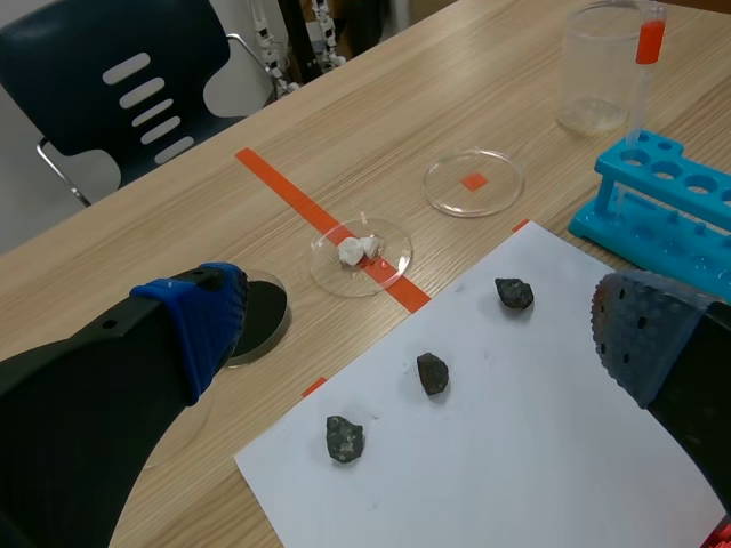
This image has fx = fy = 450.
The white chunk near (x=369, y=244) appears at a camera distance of 15.1 inches.
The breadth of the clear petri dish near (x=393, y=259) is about 3.6 inches.
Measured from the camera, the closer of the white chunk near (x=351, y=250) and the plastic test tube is the plastic test tube.
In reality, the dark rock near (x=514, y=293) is 1.0 inches wide.
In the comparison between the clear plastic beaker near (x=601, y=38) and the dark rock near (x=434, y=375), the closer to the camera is the dark rock.
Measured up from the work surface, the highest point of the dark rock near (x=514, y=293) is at 0.7 inches.
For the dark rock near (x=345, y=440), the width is 0.9 inches.
